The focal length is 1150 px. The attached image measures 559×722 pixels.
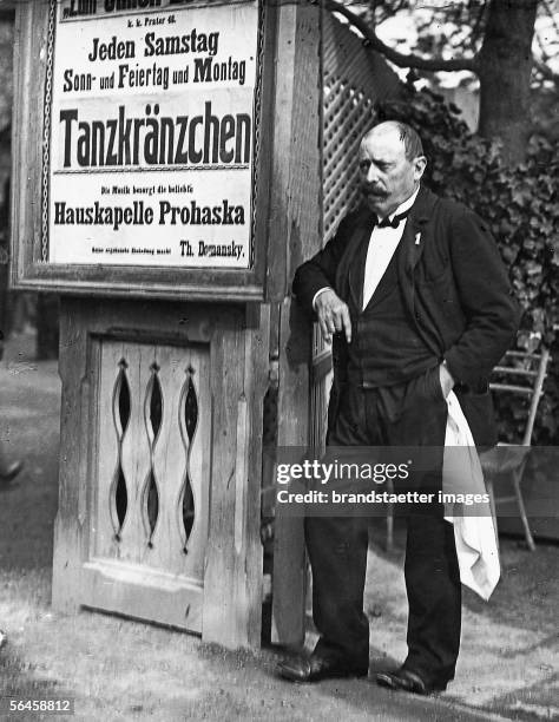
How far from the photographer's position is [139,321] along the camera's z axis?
499 centimetres

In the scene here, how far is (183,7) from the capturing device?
15.5 ft

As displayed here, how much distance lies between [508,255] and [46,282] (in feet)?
8.86

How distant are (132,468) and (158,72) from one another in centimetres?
173

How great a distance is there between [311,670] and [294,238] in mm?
1693

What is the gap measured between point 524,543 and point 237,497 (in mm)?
2636

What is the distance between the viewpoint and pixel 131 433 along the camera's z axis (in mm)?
5137

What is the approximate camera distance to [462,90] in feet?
24.4

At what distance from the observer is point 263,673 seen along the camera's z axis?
14.7ft

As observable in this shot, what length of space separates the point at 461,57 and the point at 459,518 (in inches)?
159

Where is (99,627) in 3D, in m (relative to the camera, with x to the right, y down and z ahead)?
(-0.79, 1.16, 5.00)

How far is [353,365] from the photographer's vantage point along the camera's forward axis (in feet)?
14.2

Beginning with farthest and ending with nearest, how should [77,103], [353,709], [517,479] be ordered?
[517,479]
[77,103]
[353,709]

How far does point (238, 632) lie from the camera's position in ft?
15.5

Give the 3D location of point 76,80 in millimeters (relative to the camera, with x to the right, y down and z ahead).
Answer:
(-881, -1213, 4961)

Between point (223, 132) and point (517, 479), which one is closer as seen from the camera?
point (223, 132)

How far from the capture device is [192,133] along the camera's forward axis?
468 cm

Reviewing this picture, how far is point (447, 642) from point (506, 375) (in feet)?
9.17

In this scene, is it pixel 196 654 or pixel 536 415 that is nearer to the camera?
pixel 196 654

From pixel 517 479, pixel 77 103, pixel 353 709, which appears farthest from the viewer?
pixel 517 479

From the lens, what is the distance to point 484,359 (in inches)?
161

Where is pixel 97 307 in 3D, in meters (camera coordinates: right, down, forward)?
(-0.81, -0.24, 5.09)

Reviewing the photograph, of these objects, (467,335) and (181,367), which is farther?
(181,367)
